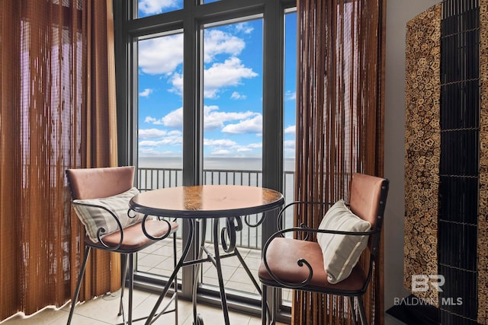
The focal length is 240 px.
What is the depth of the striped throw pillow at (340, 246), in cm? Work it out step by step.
Edge pixels: (365, 220), (329, 283)
True span ~ 30.9 cm
Span in the image = sqrt((365 - 329)**2 + (283 - 220)**2) = 73 px
Distance from the camera = focal length * true span / span in the image = 240 * 30.9 / 73 = 101.6 cm
